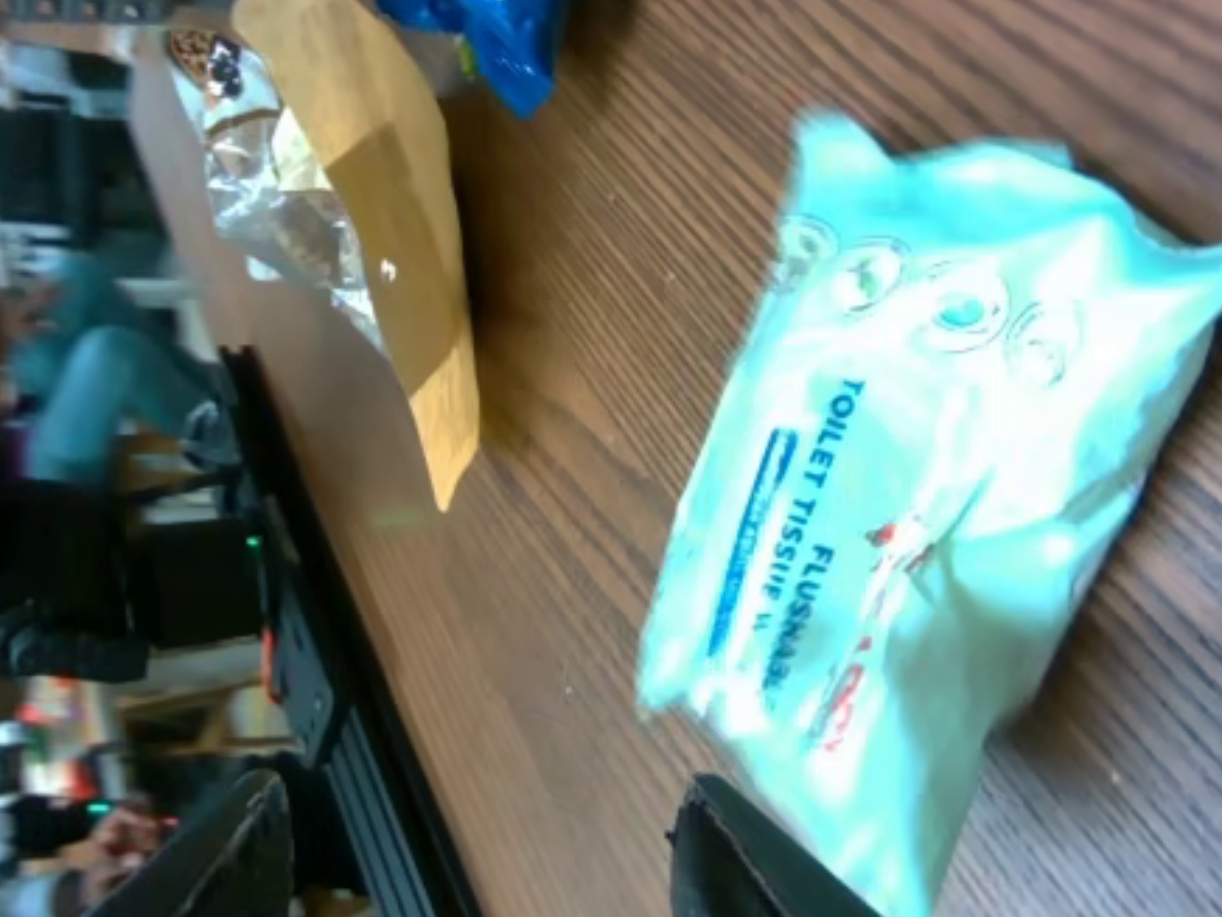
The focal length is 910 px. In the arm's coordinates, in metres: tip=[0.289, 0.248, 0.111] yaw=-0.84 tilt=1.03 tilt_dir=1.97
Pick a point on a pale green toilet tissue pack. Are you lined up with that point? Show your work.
Pale green toilet tissue pack: pixel (968, 365)
Going straight down, the gripper lands at: (979, 662)
Error right in the image ≈ -0.001 m
Error up in the image ≈ 0.047 m
Image right, in the arm's axes = (cos(yaw), sin(yaw)) = (cos(-0.84), sin(-0.84)) = (0.667, -0.745)
Image up, in the arm's axes = (-sin(yaw), cos(yaw)) = (0.745, 0.667)
Move = error right × image right + error up × image up = -0.001 × (0.667, -0.745) + 0.047 × (0.745, 0.667) = (0.034, 0.032) m
Goal = tip + move = (0.289, 0.248) + (0.034, 0.032) = (0.323, 0.280) m
Length of the move = √(0.034² + 0.032²) = 0.047 m
Lined up (within 0.02 m)? 0.047 ≥ 0.02, so no
